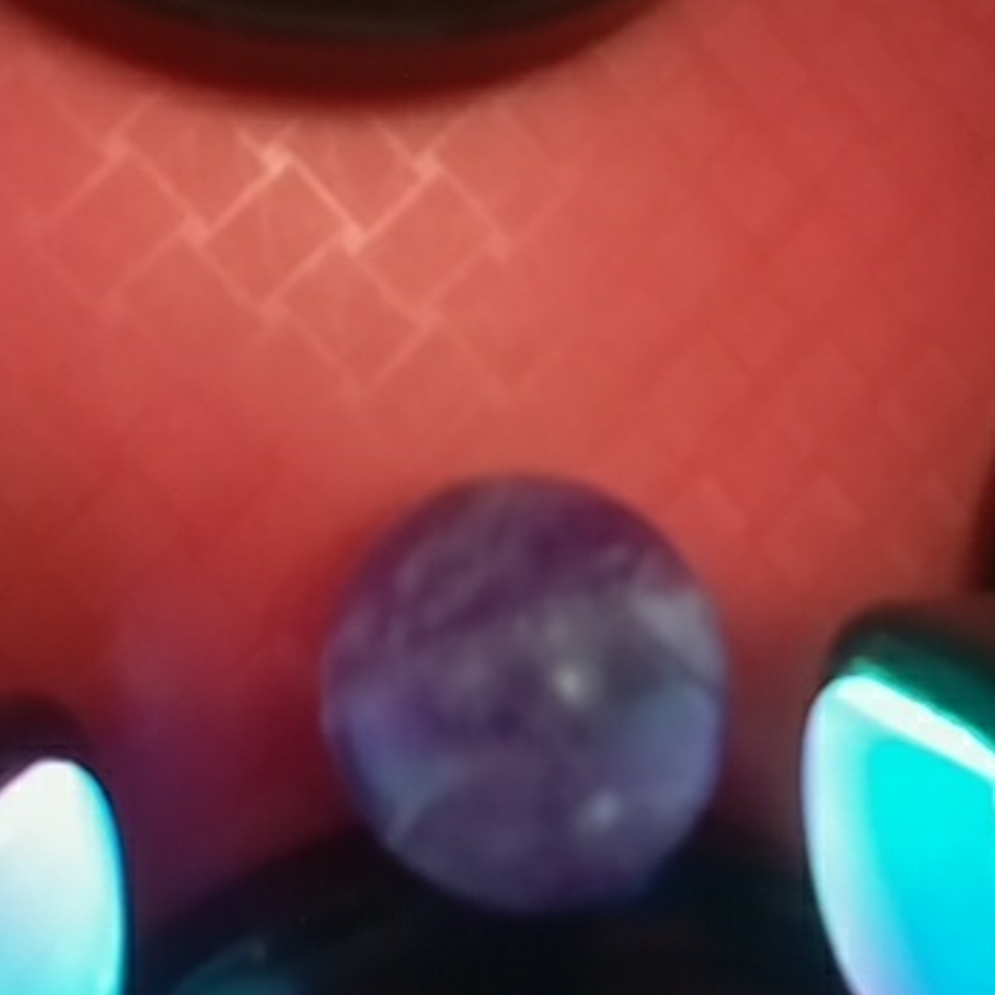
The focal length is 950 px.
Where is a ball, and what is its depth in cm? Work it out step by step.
Location: (521, 671)
Edge pixels: (435, 883), (622, 508)
Span in pixels = sqrt((622 - 435)^2 + (883 - 508)^2) = 419 px
Physical span ≈ 2.4 cm
Depth = focal length * physical span / span in pixels = 950 * 2.4 / 419 = 5.4 cm
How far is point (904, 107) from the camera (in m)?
0.08
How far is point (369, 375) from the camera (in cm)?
7.2
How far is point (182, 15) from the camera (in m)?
0.06
